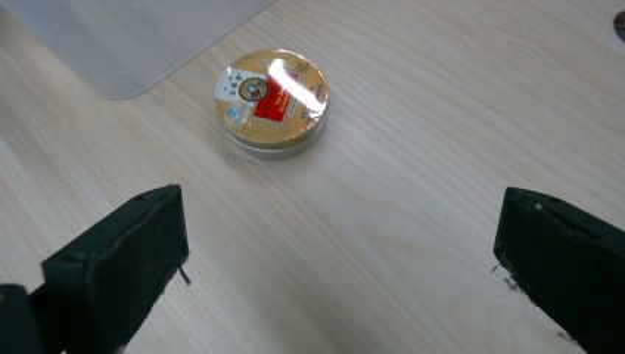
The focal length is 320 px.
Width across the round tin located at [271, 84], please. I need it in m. 0.07m
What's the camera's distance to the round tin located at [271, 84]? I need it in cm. 20cm
